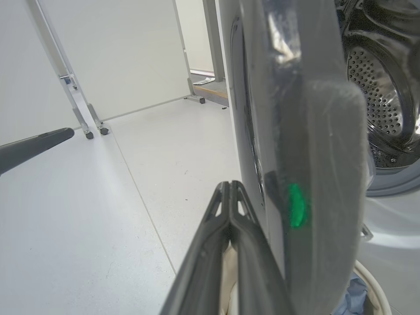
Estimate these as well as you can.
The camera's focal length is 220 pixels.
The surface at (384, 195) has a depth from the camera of 30 centimeters.
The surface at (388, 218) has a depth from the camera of 31 centimeters.
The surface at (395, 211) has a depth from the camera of 30 centimeters.
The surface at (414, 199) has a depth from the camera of 27 centimeters.
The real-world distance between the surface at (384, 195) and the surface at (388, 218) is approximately 4 centimeters.
